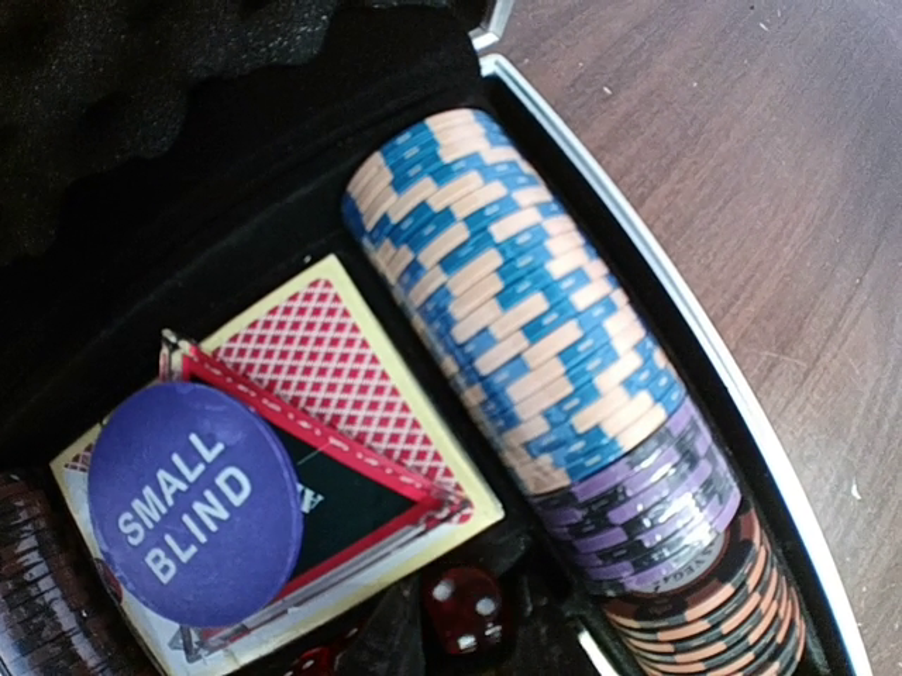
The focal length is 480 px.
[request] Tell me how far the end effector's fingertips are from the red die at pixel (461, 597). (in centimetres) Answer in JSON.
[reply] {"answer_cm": 0.4}
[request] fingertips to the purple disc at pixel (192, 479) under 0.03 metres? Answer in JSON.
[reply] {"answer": false}
